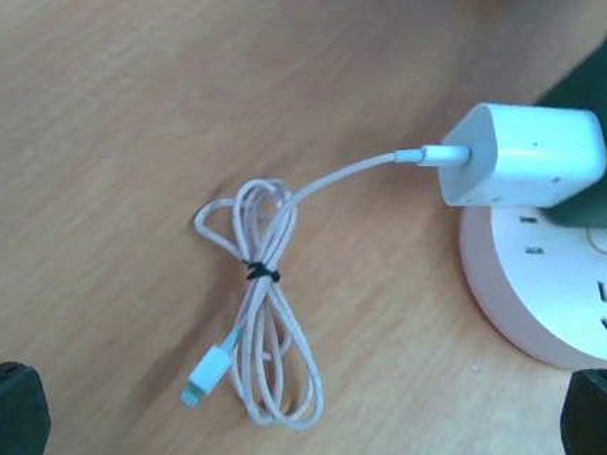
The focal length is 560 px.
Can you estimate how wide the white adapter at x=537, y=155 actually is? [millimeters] 45 millimeters
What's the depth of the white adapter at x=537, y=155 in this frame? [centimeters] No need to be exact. 18 centimeters
